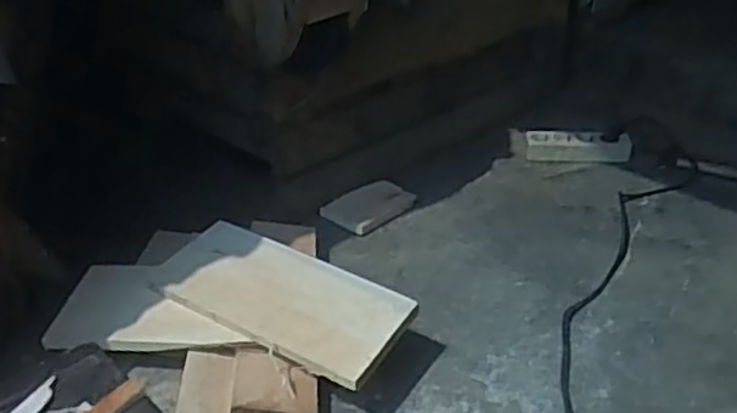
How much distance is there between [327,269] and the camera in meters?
0.979

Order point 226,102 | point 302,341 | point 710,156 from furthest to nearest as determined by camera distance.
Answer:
point 710,156
point 226,102
point 302,341

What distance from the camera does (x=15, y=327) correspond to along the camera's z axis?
1042 millimetres

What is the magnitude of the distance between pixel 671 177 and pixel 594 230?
0.238 metres

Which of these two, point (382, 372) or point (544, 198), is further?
point (544, 198)

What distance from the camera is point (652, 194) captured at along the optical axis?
50.35 inches

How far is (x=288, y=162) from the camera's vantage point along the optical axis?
3.761 ft

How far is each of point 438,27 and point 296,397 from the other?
700 mm

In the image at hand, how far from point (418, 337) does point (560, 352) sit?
186mm

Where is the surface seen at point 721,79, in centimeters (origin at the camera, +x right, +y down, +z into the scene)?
(67.3, -24.2, 140.9)

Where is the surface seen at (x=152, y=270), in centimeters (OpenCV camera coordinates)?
(-29.2, 8.6, 100.1)

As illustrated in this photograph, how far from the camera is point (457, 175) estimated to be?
4.451 feet

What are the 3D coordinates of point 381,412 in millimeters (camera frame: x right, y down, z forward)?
(15, 248, 890)

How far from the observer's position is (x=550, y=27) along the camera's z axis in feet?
4.956

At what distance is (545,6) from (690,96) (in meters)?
0.330

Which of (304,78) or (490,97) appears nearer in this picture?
(304,78)

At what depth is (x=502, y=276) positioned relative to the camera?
1.095 meters

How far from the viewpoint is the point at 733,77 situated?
1407 millimetres

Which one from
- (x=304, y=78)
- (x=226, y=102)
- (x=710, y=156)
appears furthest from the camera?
(x=710, y=156)

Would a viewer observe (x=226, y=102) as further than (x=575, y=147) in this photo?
No

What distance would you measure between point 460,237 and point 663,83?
1.984ft

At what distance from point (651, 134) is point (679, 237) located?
280mm

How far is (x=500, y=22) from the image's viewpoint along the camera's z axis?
54.91 inches
